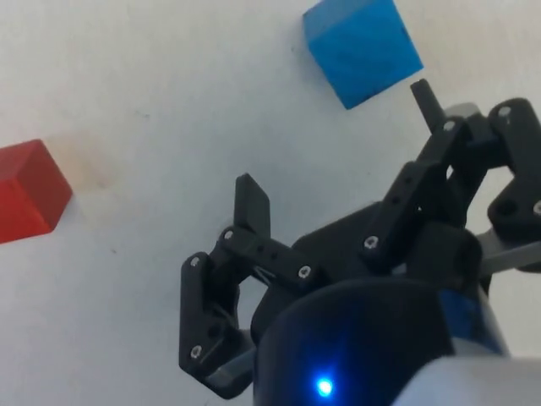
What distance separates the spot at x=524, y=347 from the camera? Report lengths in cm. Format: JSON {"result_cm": 53.2}
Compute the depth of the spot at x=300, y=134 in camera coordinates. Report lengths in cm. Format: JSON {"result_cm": 37.4}
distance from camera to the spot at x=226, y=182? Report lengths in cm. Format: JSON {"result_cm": 40.0}
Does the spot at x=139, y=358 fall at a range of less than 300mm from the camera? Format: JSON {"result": false}
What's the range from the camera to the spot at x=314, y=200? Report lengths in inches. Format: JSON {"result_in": 16.2}
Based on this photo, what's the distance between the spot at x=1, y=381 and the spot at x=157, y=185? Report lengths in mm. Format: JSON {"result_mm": 332}
